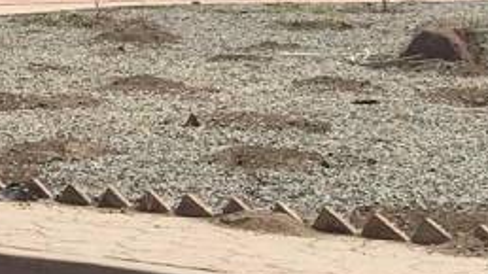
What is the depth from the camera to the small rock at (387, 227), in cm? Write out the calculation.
Opposite edges: (366, 220), (408, 240)
True span across the line of sight: about 23.0 cm
Span in the image = sqrt((408 - 366)^2 + (240 - 220)^2) = 47 px
Focal length: about 1560 px
Depth = focal length * true span / span in the image = 1560 * 23.0 / 47 = 763.4 cm
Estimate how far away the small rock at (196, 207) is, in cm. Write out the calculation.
Opposite edges: (173, 211), (214, 214)
True span across the line of sight: about 21.6 cm
Span in the image = sqrt((214 - 173)^2 + (214 - 211)^2) = 41 px
Depth = focal length * true span / span in the image = 1560 * 21.6 / 41 = 821.9 cm
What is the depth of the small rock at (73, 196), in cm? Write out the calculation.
Opposite edges: (55, 196), (92, 201)
True span across the line of sight: about 19.9 cm
Span in the image = sqrt((92 - 55)^2 + (201 - 196)^2) = 37 px
Depth = focal length * true span / span in the image = 1560 * 19.9 / 37 = 839.0 cm
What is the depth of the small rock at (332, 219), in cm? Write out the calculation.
Opposite edges: (316, 216), (357, 234)
True span across the line of sight: about 22.3 cm
Span in the image = sqrt((357 - 316)^2 + (234 - 216)^2) = 45 px
Depth = focal length * true span / span in the image = 1560 * 22.3 / 45 = 773.1 cm
